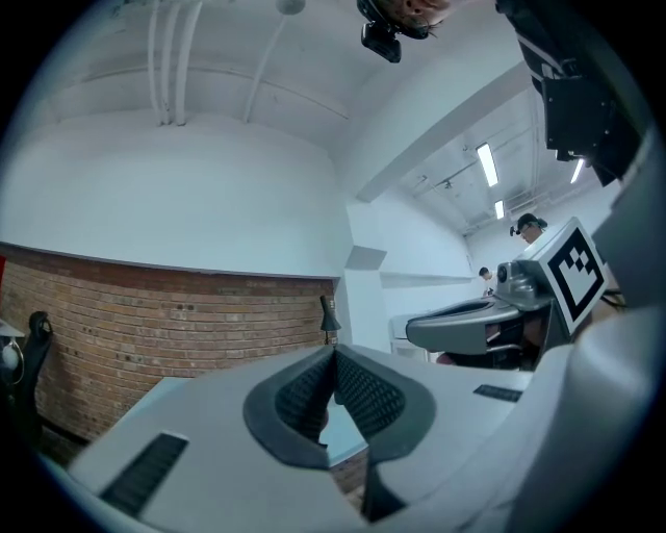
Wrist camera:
Which is closer: pixel (465,173), pixel (390,171)? Reply in plain English.
Comparing pixel (465,173) with pixel (390,171), the nearer to the camera is pixel (390,171).
Estimate depth: pixel (365,243). Answer in m. Reply in plain English.
In camera coordinates, pixel (365,243) has a depth of 1.26 m.
How much distance lies between pixel (388,293) and pixel (460,168), point to point? Answer in m. Reply in plain English.
The segment joining pixel (388,293) and pixel (460,168) has a length of 2.78 m.
Between pixel (399,233) and pixel (365,243), how far is it? Answer in m. Reply in plain English.
The distance of pixel (365,243) from pixel (399,233) is about 1.04 m.
Tell me whether pixel (399,233) is closer to the camera than pixel (293,288). Write 1 for yes and 0 for no.
0
